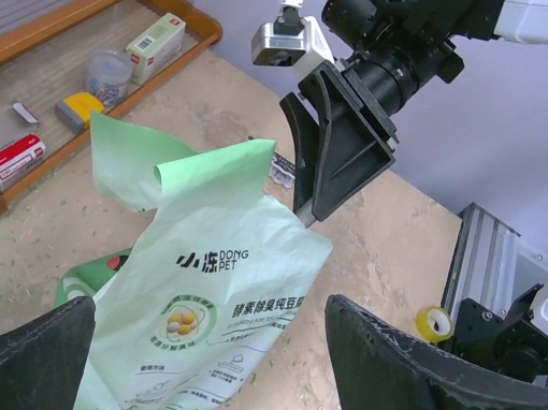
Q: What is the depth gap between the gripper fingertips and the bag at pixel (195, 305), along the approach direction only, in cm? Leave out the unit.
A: 7.0
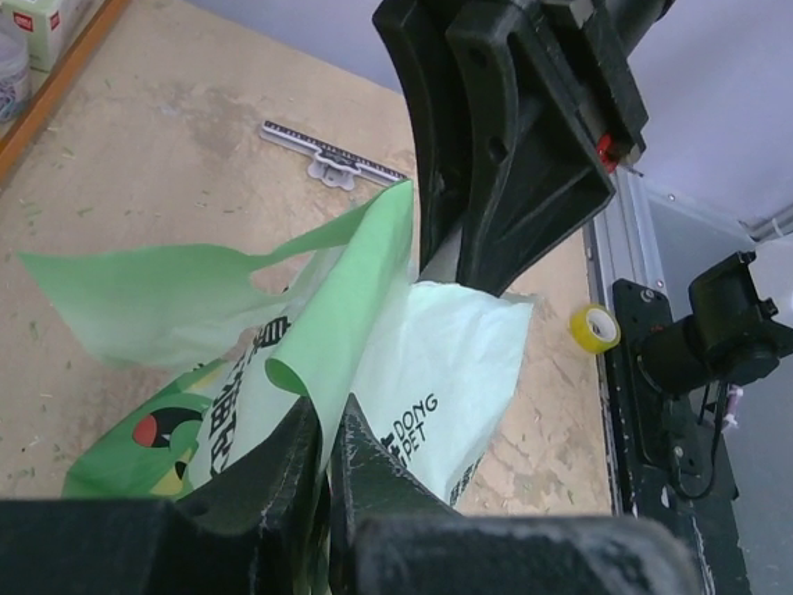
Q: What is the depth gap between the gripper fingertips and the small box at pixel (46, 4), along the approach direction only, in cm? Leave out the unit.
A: 36.4
